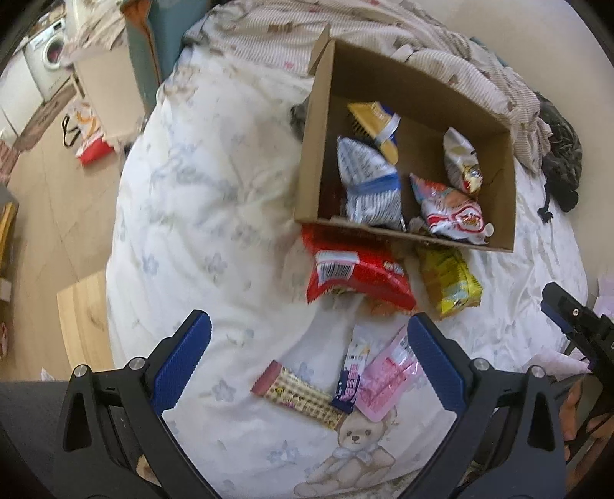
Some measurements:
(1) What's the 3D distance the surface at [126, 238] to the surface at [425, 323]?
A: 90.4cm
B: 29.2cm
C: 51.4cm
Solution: B
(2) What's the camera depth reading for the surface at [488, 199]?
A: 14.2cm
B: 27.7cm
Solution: B
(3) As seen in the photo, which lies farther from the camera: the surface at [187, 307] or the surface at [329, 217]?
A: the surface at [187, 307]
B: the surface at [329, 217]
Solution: B
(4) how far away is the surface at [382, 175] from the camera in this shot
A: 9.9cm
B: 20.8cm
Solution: B
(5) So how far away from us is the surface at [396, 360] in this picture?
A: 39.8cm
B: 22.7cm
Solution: B
